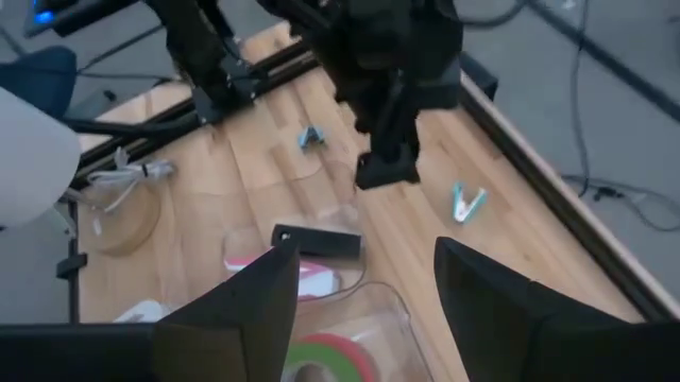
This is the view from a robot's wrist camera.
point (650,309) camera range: 0.380 metres
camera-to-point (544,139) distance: 1.377 metres
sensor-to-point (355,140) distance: 0.589 metres
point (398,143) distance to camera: 0.323 metres
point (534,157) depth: 0.487 metres
